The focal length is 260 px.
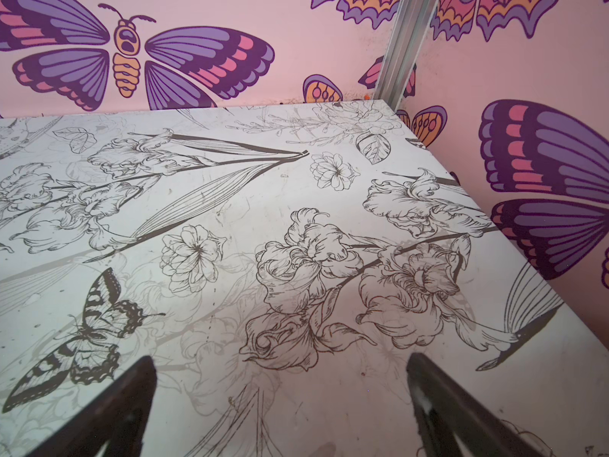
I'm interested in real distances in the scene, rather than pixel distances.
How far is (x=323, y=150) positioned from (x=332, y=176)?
0.158 ft

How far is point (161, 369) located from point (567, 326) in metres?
0.299

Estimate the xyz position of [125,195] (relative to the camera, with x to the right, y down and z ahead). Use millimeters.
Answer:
(-183, -31, 245)

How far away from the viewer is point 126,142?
0.974 feet

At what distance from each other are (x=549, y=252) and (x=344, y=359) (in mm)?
246

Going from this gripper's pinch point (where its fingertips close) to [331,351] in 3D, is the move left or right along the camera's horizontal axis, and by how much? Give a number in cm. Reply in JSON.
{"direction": "right", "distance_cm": 2.5}

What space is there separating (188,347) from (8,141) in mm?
344

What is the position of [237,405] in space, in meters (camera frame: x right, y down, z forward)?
(-0.041, 0.100, 0.152)

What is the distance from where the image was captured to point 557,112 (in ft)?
0.845

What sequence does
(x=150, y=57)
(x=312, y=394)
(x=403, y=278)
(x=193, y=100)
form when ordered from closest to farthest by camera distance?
(x=312, y=394) → (x=403, y=278) → (x=150, y=57) → (x=193, y=100)

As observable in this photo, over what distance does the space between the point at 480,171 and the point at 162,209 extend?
14.60 inches

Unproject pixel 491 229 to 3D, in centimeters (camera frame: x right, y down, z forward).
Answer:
(18.7, 0.0, 27.5)

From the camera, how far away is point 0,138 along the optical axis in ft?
0.907

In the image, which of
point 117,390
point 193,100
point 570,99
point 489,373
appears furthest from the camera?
point 193,100

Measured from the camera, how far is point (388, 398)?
0.549ft

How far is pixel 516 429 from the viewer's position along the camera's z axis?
0.167 meters

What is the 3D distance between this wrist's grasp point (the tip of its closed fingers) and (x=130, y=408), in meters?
0.051

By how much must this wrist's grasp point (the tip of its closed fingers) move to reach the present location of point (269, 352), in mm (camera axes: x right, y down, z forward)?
(-17, 29, 79)

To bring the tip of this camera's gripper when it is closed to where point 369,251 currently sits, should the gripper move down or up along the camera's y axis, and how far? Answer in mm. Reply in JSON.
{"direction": "up", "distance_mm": 31}

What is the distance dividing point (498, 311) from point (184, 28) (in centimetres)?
45.6

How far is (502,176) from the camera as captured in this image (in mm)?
311

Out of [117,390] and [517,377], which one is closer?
[117,390]

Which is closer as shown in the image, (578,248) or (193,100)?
(578,248)

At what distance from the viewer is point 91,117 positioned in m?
0.325

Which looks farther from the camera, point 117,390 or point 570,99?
point 570,99

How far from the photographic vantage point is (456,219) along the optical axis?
28.0 centimetres

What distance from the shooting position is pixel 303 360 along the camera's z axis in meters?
0.174
